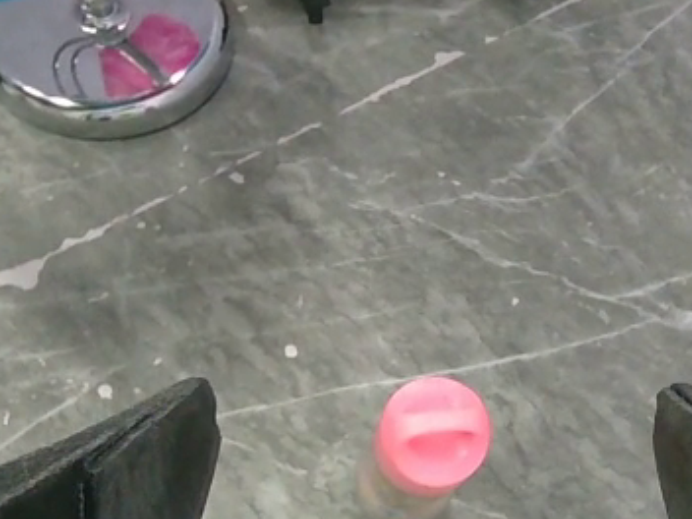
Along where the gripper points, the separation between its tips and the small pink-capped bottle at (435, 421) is 0.063 m.
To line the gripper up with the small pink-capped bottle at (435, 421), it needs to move 0.008 m left.
